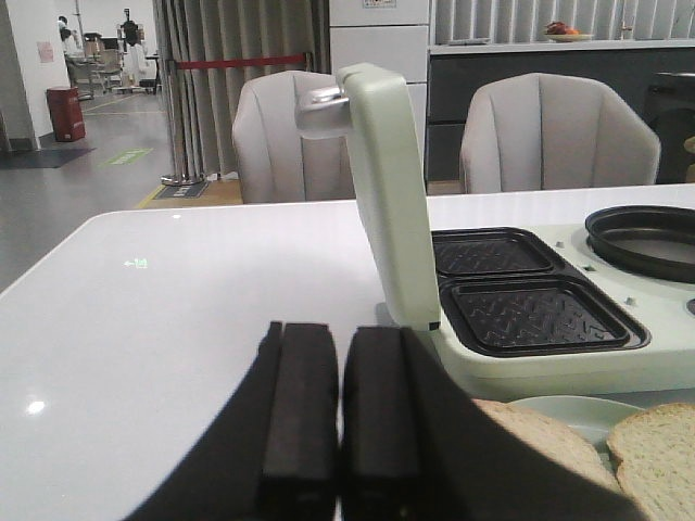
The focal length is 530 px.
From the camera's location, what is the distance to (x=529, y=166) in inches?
55.27

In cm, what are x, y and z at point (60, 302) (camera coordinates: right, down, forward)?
(-31.5, 7.2, 58.8)

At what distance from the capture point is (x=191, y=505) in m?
0.063

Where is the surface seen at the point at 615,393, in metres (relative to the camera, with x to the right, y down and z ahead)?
(0.197, 0.116, 0.396)

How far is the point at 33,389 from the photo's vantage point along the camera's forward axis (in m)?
0.441

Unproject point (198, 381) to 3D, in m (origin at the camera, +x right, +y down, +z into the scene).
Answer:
(-0.125, 0.120, 0.444)

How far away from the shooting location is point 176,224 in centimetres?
83.0

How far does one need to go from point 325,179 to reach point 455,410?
171.9 cm

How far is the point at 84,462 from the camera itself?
36.1 centimetres

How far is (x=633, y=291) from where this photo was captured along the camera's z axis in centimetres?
44.3

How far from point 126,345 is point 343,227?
0.377m

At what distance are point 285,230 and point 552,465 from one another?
28.77 inches

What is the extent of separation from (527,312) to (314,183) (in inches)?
55.50

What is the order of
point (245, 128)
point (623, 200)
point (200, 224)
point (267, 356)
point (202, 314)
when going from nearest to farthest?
point (267, 356)
point (202, 314)
point (200, 224)
point (623, 200)
point (245, 128)

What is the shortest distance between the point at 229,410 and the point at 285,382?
1.1 centimetres

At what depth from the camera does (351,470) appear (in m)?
0.079

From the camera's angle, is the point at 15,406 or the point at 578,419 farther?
the point at 15,406

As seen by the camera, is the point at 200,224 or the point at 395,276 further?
the point at 200,224

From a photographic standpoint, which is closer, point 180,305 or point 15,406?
point 15,406

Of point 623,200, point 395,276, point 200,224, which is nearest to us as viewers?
point 395,276

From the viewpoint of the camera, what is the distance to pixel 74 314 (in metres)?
0.563

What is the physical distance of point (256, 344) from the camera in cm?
49.6

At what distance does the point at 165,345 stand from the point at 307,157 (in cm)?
132.2
